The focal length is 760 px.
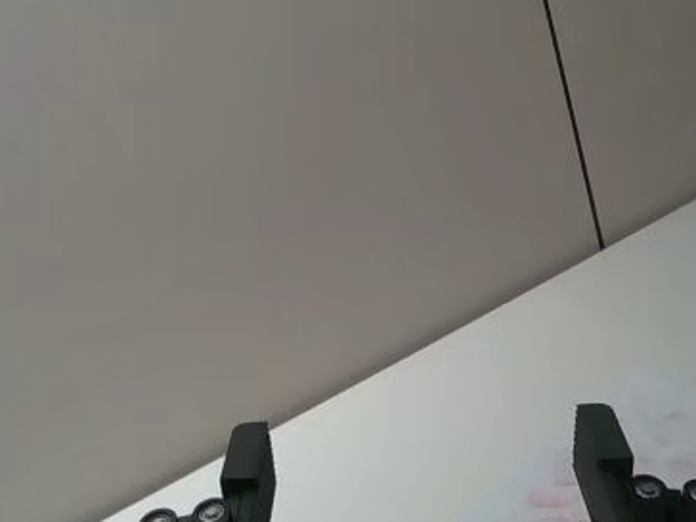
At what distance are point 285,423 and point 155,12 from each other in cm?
27.6

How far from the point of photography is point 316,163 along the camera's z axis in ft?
1.629

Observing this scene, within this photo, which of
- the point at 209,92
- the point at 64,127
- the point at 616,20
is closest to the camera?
the point at 64,127

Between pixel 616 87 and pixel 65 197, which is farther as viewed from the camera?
pixel 616 87

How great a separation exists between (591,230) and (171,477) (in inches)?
14.50

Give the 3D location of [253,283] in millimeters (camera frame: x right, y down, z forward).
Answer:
(-61, 14, 497)

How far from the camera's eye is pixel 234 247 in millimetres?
486

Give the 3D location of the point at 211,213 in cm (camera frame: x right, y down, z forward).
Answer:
(-8.5, -3.1, 47.5)

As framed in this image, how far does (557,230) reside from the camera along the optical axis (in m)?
0.595

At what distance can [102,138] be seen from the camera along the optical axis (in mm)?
437

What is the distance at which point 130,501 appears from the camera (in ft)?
1.618

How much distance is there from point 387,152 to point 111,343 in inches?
8.48

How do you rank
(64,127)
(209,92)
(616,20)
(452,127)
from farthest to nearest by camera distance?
(616,20) → (452,127) → (209,92) → (64,127)

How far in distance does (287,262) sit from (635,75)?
328 mm

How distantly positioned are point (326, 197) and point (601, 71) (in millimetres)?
254

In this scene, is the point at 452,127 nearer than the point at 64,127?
No

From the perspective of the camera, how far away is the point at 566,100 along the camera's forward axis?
574mm

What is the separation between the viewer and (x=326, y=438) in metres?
0.487

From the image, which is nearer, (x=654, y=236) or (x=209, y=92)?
(x=209, y=92)

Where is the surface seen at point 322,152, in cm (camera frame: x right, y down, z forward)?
(-1.7, -7.3, 49.6)

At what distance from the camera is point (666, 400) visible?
1.368 ft

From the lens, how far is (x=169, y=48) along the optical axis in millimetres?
441

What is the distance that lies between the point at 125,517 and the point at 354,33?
0.333 meters
